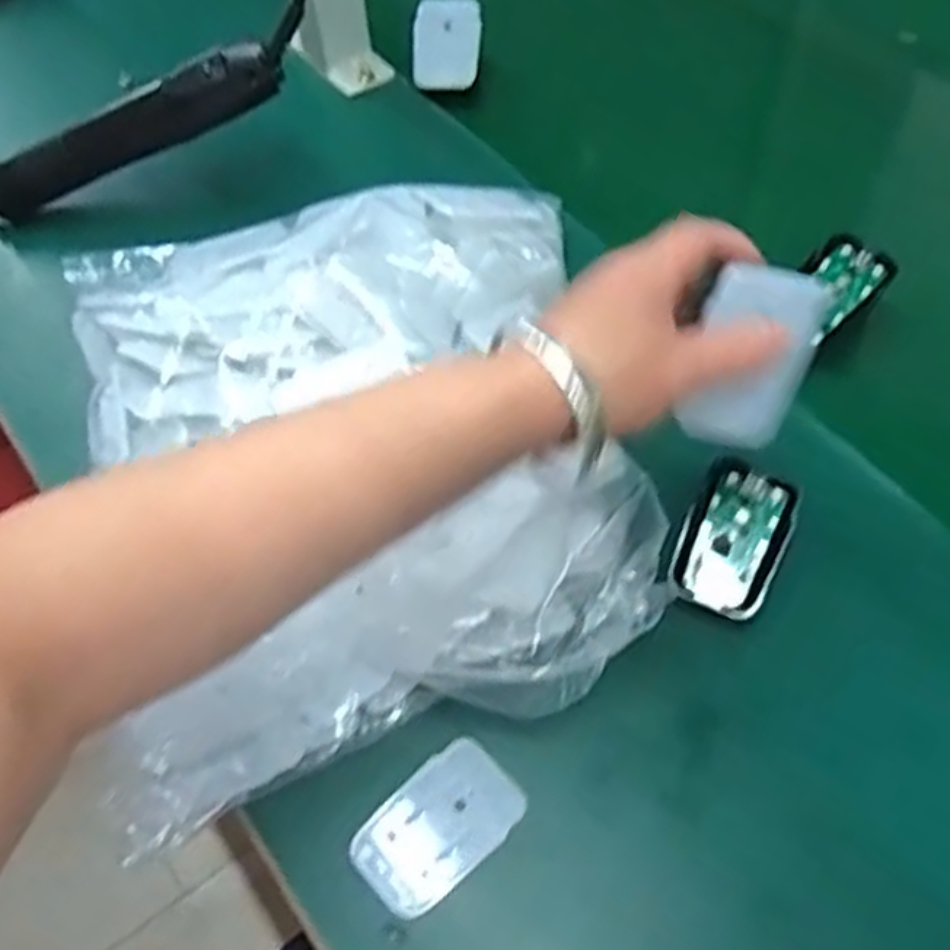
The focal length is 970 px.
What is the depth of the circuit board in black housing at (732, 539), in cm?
45.3
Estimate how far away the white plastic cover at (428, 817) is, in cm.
41.1
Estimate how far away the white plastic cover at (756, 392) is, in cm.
38.3
